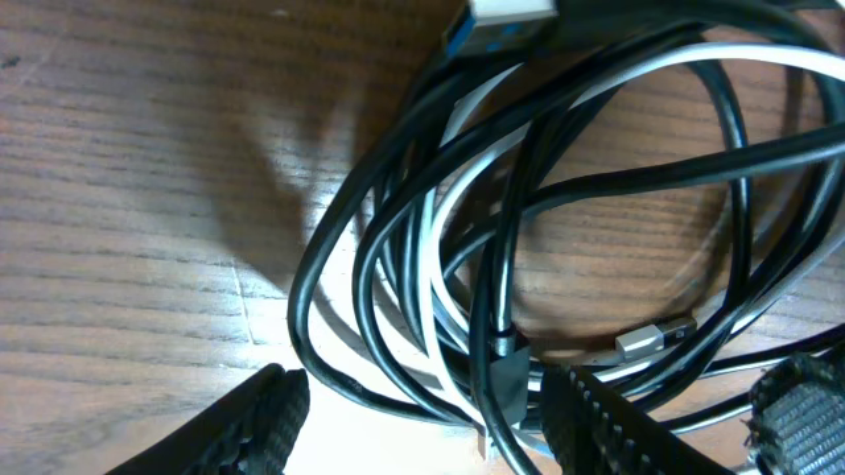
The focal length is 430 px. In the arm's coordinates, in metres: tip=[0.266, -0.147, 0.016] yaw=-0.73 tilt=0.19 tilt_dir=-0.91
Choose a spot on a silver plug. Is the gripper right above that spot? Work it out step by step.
Silver plug: pixel (654, 342)
Where the gripper would land: (409, 340)
Error right in the picture ~ 0.080 m
Error up in the picture ~ -0.019 m
Picture right, in the arm's axes = (cos(yaw), sin(yaw)) = (cos(-0.73), sin(-0.73)) = (0.745, -0.667)
Picture up, in the arm's axes = (-sin(yaw), cos(yaw)) = (0.667, 0.745)
Move = error right * picture right + error up * picture up = 0.080 * (0.745, -0.667) + (-0.019) * (0.667, 0.745) = (0.047, -0.068) m
New position = tip + move = (0.266, -0.147) + (0.047, -0.068) = (0.313, -0.215) m
Length of the move = sqrt(0.047**2 + (-0.068)**2) = 0.083 m
Lined up (within 0.02 m)? 0.083 >= 0.02, so no
